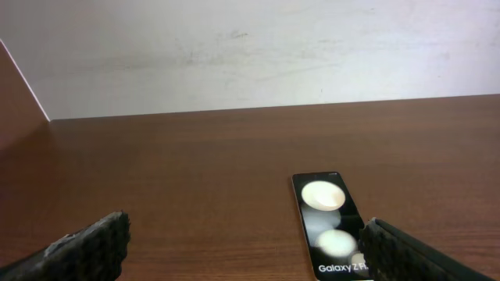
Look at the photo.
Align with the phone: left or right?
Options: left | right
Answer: right
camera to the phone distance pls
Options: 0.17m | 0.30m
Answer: 0.30m
